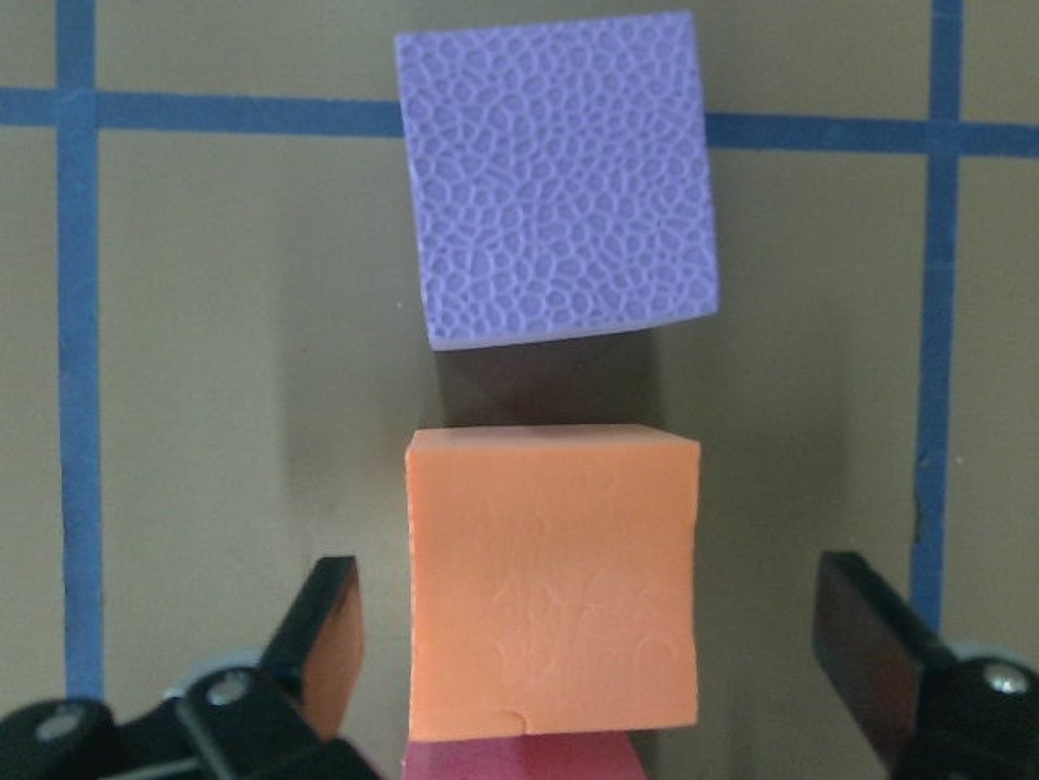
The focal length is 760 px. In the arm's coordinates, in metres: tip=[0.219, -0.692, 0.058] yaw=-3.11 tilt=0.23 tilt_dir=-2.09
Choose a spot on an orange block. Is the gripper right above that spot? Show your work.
Orange block: pixel (554, 532)
Where the gripper would land: (587, 572)
Error right in the image ~ -0.008 m
Error up in the image ~ 0.009 m
Image right, in the arm's axes = (cos(yaw), sin(yaw)) = (cos(-3.11), sin(-3.11)) = (-1.000, -0.032)
Image up, in the arm's axes = (-sin(yaw), cos(yaw)) = (0.032, -1.000)
Move = error right * image right + error up * image up = -0.008 * (-1.000, -0.032) + 0.009 * (0.032, -1.000) = (0.008, -0.009) m
Target = tip + move = (0.219, -0.692) + (0.008, -0.009) = (0.227, -0.701) m
Distance to move = sqrt(0.008**2 + (-0.009)**2) = 0.012 m
Lined up (within 0.02 m)? 0.012 < 0.02, so yes
